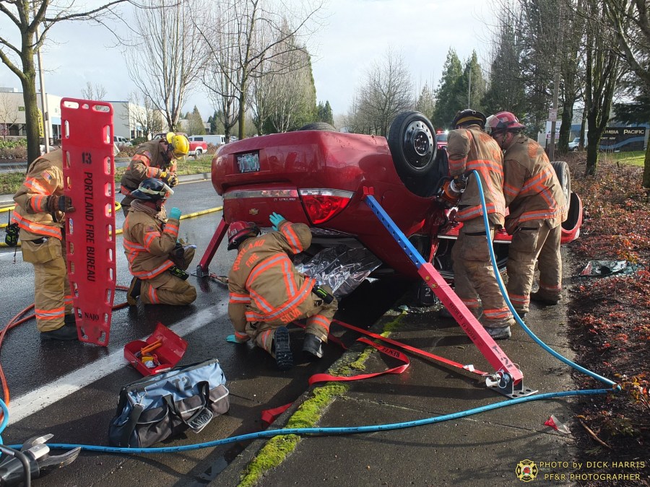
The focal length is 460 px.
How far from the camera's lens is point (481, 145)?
3.77m

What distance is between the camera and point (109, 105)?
3371 millimetres

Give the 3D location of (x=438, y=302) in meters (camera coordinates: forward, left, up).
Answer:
(4.40, -1.08, -0.57)

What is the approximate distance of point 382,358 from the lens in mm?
3170

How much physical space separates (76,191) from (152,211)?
112 centimetres

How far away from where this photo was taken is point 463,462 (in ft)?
6.83

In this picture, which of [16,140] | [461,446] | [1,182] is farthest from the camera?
[16,140]

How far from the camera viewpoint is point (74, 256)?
11.7ft

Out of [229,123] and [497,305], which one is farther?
[229,123]

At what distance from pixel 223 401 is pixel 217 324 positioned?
1607mm

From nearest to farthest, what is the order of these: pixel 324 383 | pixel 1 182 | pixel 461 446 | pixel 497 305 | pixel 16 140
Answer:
pixel 461 446 < pixel 324 383 < pixel 497 305 < pixel 1 182 < pixel 16 140

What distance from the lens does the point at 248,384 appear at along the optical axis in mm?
3053

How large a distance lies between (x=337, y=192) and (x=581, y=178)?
1310cm

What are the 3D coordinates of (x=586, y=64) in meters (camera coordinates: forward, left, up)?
(13.13, -7.46, 5.11)

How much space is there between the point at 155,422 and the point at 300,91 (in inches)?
1084

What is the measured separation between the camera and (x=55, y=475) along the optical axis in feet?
7.09

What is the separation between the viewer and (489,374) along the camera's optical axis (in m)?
2.91

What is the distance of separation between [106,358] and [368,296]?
260 centimetres

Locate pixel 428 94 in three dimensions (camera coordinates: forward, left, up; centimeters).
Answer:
(5450, -1226, 1760)

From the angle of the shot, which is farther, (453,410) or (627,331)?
(627,331)

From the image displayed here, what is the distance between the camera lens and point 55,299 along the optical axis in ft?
12.6

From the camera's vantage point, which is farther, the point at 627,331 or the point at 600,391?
the point at 627,331

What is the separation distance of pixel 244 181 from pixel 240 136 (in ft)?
45.9
